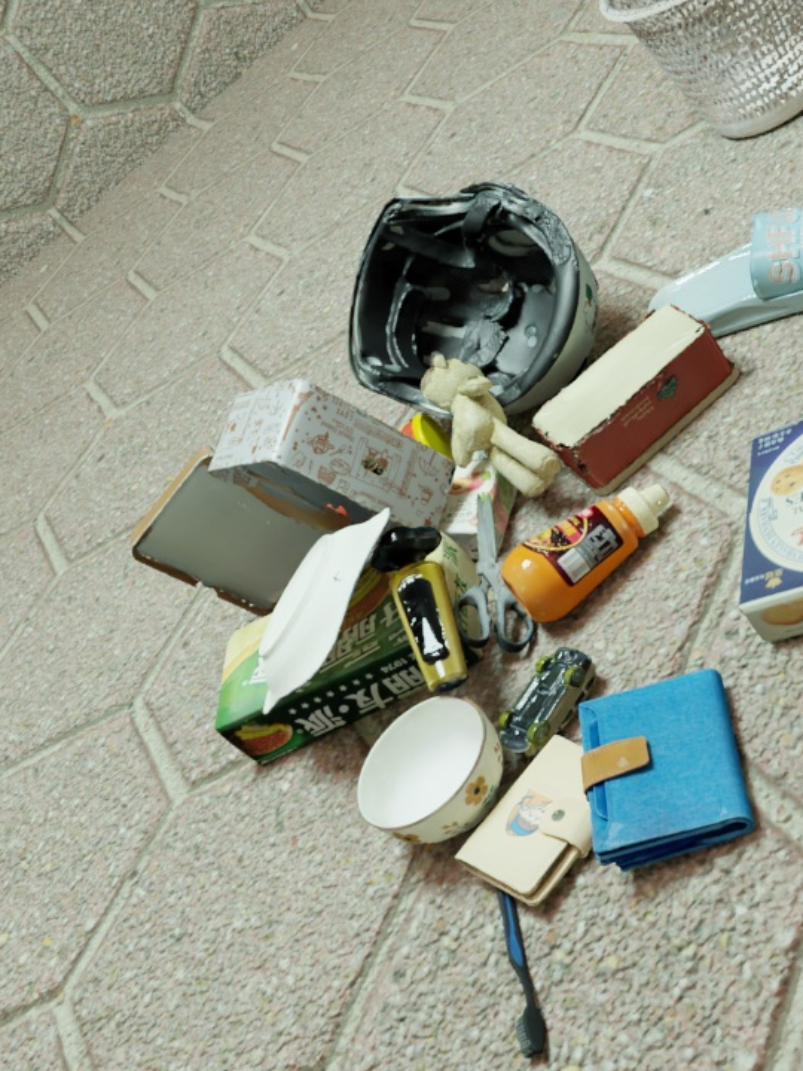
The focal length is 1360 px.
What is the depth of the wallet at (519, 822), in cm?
94.2
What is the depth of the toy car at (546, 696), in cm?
101.5
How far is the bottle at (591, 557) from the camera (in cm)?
109.9
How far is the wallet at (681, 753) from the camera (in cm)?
90.9
